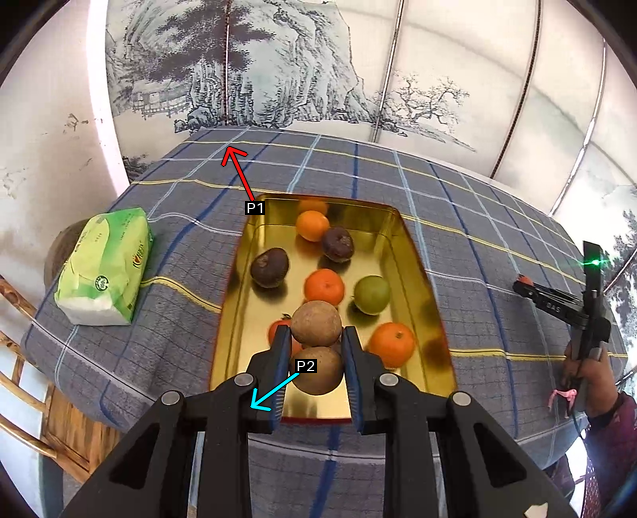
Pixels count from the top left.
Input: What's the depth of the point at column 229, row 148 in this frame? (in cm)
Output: 48.9 cm.
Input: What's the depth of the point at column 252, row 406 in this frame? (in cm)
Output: 6.7 cm.
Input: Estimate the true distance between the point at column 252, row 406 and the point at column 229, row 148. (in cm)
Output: 56.2 cm.
